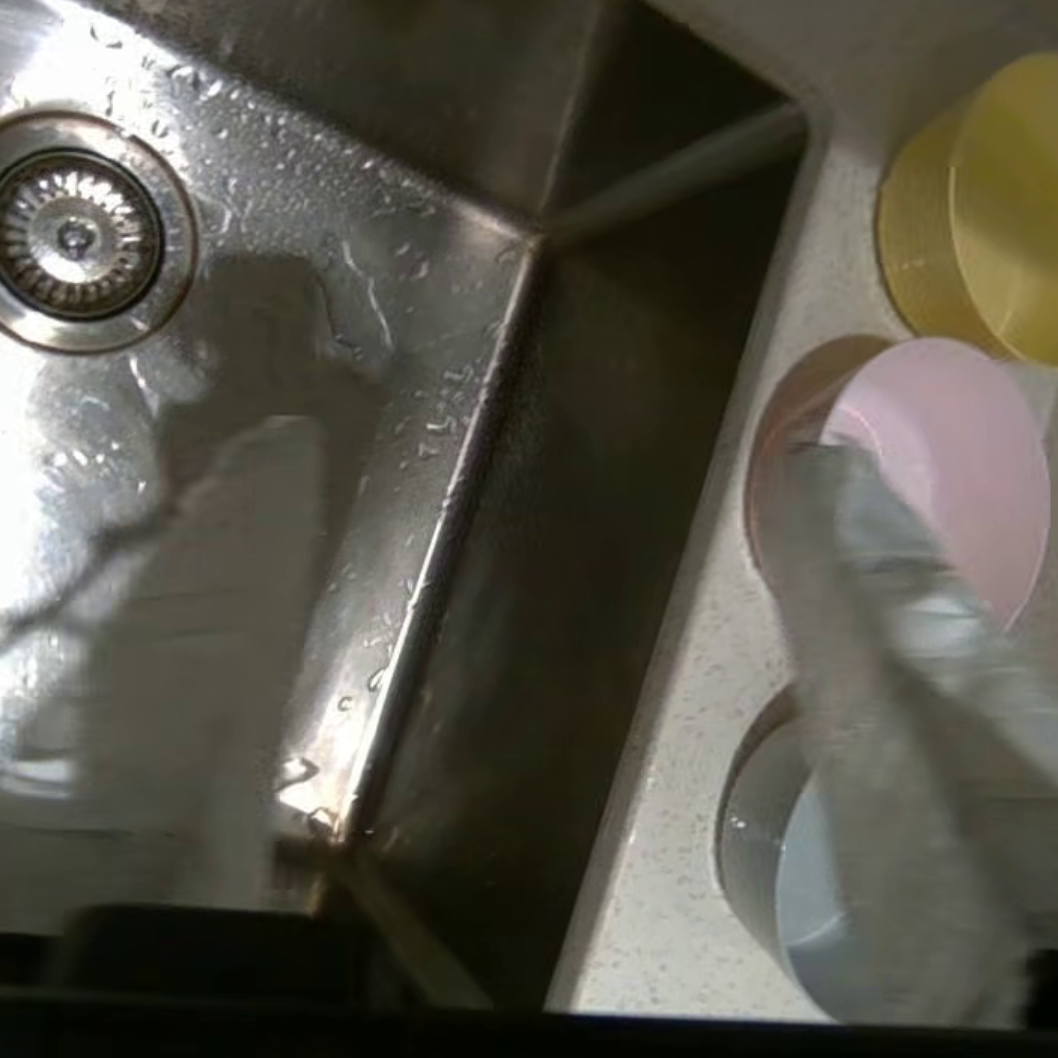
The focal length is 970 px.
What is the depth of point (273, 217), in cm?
52.4
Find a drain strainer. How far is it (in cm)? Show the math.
Position in the image: (63, 205)
Endpoints: (8, 329), (127, 136)
Size in pixels = sqrt((127 - 8)^2 + (329 - 136)^2) = 227 px
Real size: about 11.7 cm
Depth = focal length * real size / size in pixels = 970 * 11.7 / 227 = 50.0 cm
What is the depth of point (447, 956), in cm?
43.9
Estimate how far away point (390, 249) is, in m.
0.55
